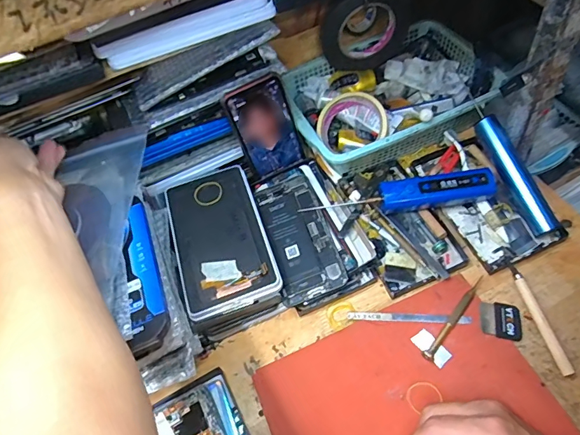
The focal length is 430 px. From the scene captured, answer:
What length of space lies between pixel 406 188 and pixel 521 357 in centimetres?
20.8

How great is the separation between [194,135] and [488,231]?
365 millimetres

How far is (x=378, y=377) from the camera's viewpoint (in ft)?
1.392

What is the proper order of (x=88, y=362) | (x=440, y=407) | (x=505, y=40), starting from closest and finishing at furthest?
(x=88, y=362)
(x=440, y=407)
(x=505, y=40)

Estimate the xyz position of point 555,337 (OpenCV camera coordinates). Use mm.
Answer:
(265, 120, 414)

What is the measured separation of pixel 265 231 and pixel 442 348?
227mm

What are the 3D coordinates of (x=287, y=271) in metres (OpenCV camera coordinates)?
(-0.002, 0.061, 0.486)

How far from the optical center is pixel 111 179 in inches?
18.22

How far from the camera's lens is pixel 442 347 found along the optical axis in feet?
1.411

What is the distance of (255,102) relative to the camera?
1.656 ft

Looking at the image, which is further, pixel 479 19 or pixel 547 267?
pixel 479 19

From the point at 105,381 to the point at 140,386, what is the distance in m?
0.027

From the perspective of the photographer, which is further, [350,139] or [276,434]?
[350,139]

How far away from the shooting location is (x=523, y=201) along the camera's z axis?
477 mm

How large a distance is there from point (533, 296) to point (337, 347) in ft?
0.700

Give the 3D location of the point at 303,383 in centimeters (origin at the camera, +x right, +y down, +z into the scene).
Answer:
(1.4, 16.5, 42.9)

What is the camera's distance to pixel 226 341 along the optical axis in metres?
0.481

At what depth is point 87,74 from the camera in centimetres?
43.7

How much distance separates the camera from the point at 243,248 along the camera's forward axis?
1.569 ft

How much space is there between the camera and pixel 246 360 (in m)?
0.464

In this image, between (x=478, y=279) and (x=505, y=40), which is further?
(x=505, y=40)

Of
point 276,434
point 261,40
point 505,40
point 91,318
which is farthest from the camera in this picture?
point 505,40

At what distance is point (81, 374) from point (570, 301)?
0.451 m
